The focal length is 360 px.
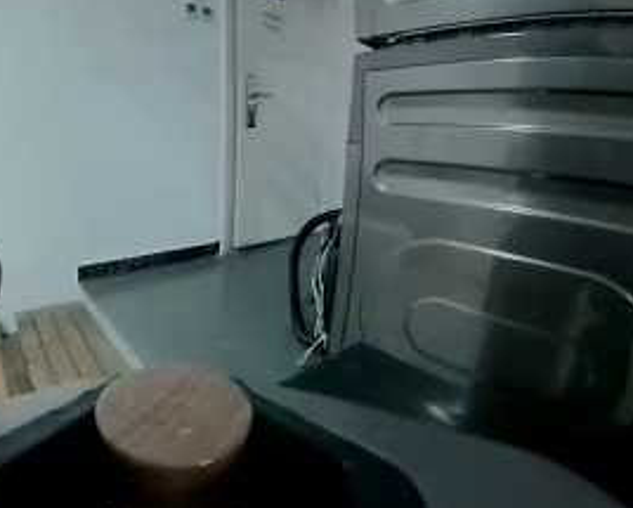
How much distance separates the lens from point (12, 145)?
1.105 m

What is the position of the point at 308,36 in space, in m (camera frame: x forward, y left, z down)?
(2.269, -0.023, -1.497)

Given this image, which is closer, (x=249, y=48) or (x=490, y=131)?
(x=490, y=131)

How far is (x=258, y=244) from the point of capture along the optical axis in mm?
2393

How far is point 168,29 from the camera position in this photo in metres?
1.520

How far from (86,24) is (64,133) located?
548 mm

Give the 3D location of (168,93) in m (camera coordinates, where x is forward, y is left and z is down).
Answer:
(1.621, 0.732, -0.843)

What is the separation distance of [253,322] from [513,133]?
1.231 meters

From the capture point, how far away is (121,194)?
1.576 metres

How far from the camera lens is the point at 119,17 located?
1303 mm

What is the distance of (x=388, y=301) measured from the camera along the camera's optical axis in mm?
560

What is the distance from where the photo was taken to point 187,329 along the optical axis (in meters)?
1.351

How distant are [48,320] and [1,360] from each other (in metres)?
0.329

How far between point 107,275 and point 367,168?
158.5 cm

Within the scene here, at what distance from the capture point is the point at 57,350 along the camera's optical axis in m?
1.171

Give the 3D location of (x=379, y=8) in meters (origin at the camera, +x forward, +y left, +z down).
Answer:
(0.460, -0.111, -0.341)

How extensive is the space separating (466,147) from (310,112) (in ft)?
7.152

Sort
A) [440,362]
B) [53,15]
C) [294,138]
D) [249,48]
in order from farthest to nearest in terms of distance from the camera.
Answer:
1. [294,138]
2. [249,48]
3. [53,15]
4. [440,362]

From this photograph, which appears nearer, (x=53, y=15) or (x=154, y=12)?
(x=53, y=15)

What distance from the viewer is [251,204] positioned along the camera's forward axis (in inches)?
88.10

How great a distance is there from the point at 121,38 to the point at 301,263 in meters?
1.400

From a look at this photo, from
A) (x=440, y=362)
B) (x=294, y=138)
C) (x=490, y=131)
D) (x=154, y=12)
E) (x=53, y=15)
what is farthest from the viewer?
(x=294, y=138)

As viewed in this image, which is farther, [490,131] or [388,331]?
[388,331]
